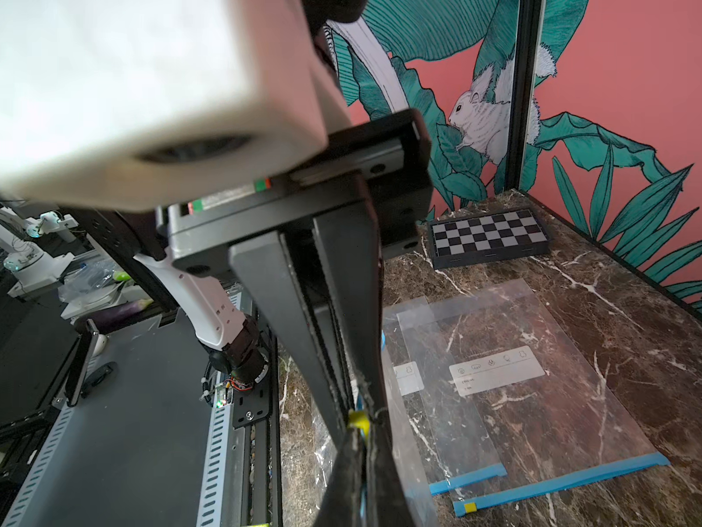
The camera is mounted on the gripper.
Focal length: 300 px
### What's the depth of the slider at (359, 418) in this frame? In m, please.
Depth: 0.093 m.

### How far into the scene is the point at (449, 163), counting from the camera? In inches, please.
I'd estimate 30.8 in.

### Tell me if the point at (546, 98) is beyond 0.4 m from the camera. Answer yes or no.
yes

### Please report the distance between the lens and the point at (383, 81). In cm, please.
Estimated at 64.2 cm.

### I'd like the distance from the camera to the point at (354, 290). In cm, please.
That's 9.4 cm.

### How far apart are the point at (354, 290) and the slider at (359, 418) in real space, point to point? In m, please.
My estimate is 0.038 m.

